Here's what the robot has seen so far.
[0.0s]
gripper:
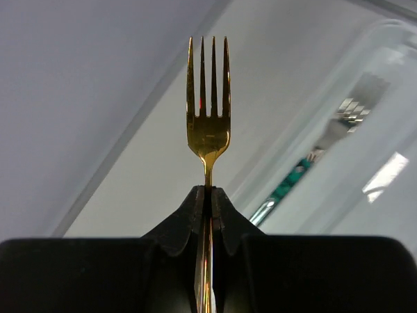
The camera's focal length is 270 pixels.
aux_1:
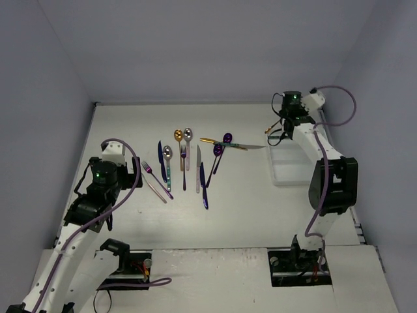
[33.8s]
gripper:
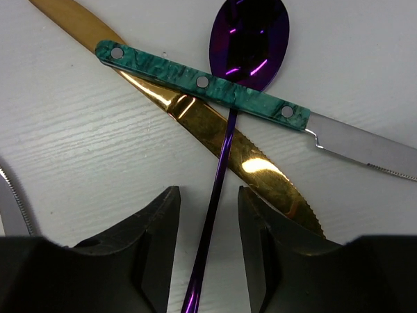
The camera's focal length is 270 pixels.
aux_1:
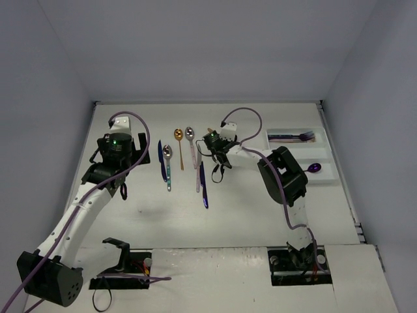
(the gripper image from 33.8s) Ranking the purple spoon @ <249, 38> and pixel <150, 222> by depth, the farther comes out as the purple spoon @ <249, 38>.
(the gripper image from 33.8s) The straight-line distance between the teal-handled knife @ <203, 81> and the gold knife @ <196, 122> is 2.2 centimetres.
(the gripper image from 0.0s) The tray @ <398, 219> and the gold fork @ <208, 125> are 21.2 centimetres apart.
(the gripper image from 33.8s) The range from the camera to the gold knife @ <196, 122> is 14.8 centimetres.
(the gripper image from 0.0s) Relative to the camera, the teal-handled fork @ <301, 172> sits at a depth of 27.9 centimetres.
